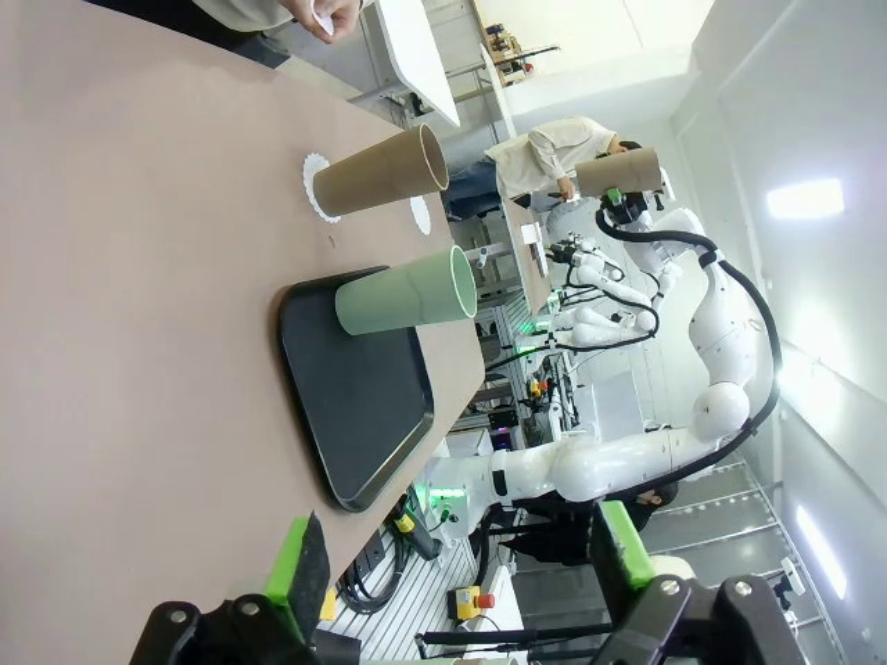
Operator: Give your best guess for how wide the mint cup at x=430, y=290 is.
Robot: 0.072 m
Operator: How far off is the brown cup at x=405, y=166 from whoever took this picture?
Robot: 0.558 m or so.
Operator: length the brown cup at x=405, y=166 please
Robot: It comes to about 0.169 m.
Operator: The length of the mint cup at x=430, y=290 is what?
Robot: Around 0.170 m long.
